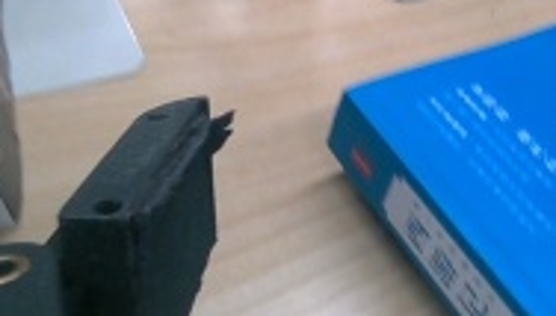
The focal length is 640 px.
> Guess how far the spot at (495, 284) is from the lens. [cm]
17.2cm.
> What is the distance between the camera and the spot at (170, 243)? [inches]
3.2in.
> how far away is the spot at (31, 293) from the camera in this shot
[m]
0.067m.
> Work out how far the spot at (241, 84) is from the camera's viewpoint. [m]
0.271m.
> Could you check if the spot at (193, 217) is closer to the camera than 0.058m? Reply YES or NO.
NO.
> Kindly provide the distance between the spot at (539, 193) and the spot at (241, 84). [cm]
13.1cm.
